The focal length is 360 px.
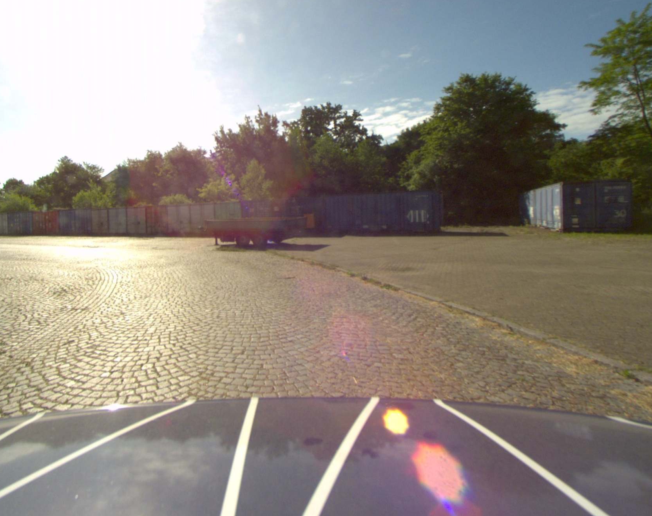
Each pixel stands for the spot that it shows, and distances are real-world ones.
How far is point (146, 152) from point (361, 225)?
46.7m

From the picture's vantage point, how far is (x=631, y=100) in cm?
3198

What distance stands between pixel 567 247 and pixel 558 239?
135 inches

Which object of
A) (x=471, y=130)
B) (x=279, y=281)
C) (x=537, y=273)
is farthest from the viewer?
(x=471, y=130)

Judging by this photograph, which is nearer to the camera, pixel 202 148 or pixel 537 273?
pixel 537 273

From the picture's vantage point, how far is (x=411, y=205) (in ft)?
74.7

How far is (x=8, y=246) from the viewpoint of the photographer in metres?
21.1

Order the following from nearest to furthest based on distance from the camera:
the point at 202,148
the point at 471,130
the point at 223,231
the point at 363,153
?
the point at 223,231, the point at 471,130, the point at 363,153, the point at 202,148

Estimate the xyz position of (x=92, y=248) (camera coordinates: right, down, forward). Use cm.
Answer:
(-1452, -50, 1982)

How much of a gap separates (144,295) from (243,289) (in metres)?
2.13

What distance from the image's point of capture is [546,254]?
517 inches

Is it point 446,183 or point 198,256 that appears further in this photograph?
point 446,183

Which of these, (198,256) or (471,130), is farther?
(471,130)

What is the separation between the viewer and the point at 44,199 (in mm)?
60969

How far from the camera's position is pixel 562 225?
20963mm

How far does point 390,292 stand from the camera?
25.3ft

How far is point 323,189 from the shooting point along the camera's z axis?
50471mm

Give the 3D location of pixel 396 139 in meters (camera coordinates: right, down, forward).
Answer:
(13.17, -23.53, 72.39)

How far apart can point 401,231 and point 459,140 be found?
17.2 metres

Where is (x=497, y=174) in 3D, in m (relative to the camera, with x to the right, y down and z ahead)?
(14.23, -7.40, 33.72)

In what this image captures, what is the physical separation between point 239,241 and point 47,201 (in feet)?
223

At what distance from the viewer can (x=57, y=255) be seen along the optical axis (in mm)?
15083

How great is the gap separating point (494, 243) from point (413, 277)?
867 cm
